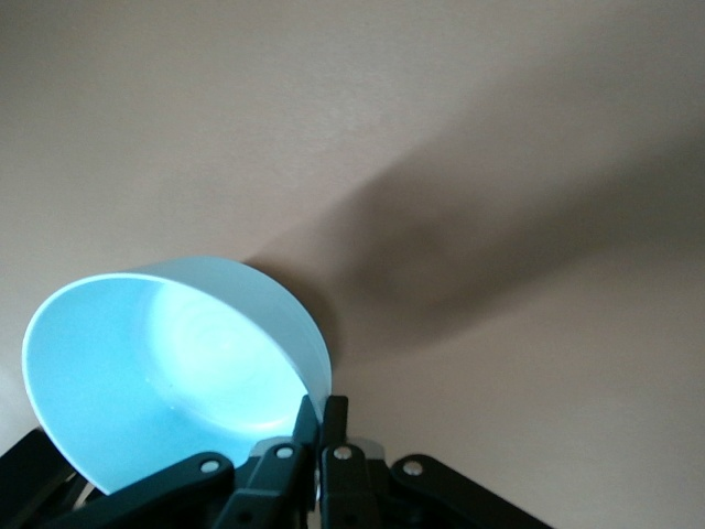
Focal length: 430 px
Which one is farther, camera-wise: the surface at (518, 357) or the surface at (686, 20)?
A: the surface at (686, 20)
B: the surface at (518, 357)
B: the surface at (518, 357)

Give me the depth of the surface at (674, 89).
A: 21 cm
B: 46 cm
C: 98 cm
D: 210 cm
A: 21 cm

What's the range from the camera to the surface at (149, 489)?
A: 18 cm
B: 31 cm
C: 10 cm
C: 10 cm

How far does the surface at (290, 255) lie from the point of view of this shot?
A: 17 cm
B: 9 cm
C: 5 cm
D: 32 cm
D: 32 cm

What's the camera's distance to the surface at (69, 441)?
A: 25 cm
B: 16 cm
C: 37 cm
D: 57 cm
B: 16 cm

